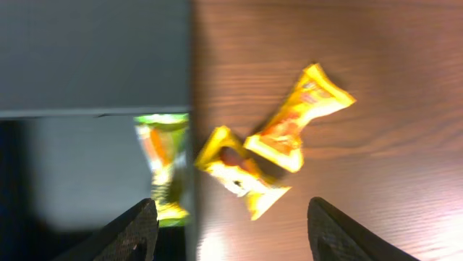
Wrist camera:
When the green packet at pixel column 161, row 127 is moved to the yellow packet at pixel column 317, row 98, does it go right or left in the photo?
Right.
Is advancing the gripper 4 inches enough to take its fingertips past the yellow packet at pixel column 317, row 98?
Nope.
